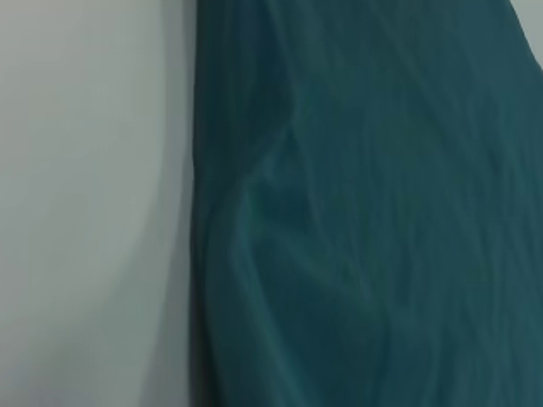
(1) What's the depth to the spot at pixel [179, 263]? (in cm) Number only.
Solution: 26.6
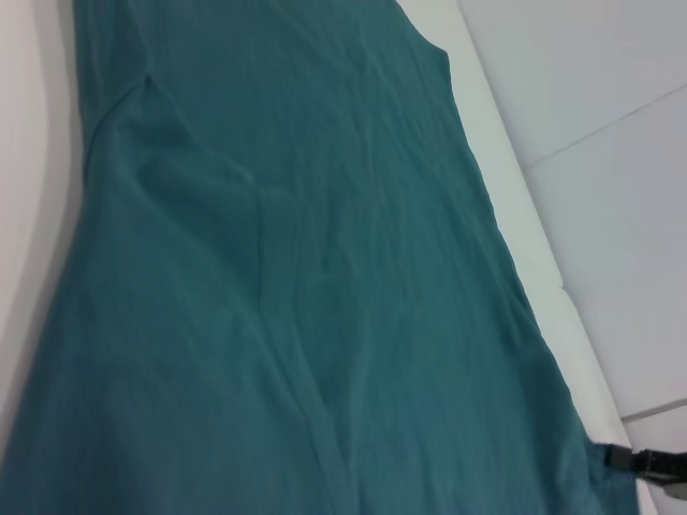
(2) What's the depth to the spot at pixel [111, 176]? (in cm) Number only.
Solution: 23.5
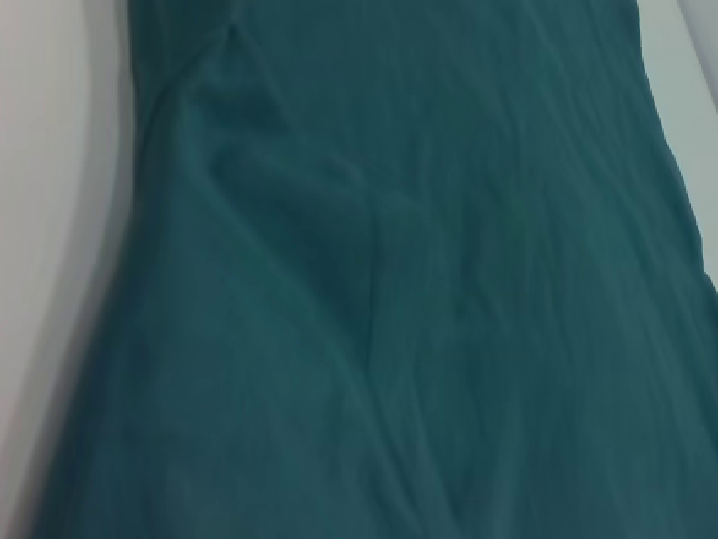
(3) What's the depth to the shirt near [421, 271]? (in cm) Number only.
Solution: 35.1
